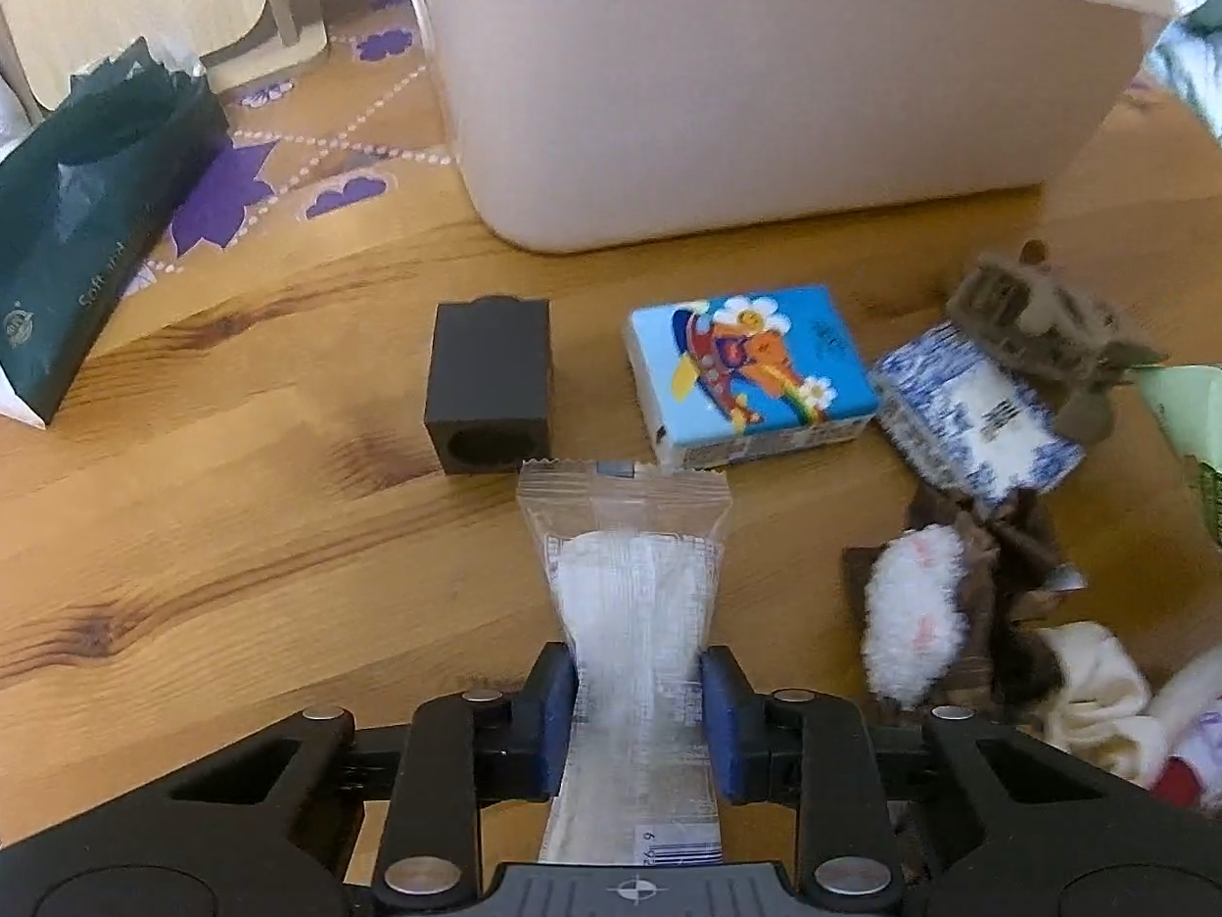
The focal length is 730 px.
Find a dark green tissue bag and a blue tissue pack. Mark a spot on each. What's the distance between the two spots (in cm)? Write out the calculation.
Dark green tissue bag: at (63, 238), depth ≈ 19.3 cm
Blue tissue pack: at (748, 377), depth ≈ 20.6 cm
Offset across the image ≈ 25.5 cm
Depth offset = 20.6 - 19.3 = 1.3 cm
Total distance = √(offset across the image² + depth offset²) = √(25.5² + 1.3²) = 25.5 cm
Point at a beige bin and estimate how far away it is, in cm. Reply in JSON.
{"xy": [737, 93], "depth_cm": 18.1}
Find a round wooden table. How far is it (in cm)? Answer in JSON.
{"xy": [249, 533], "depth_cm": 18.7}
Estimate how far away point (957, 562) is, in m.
0.169
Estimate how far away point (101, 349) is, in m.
0.203
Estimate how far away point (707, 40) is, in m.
0.159
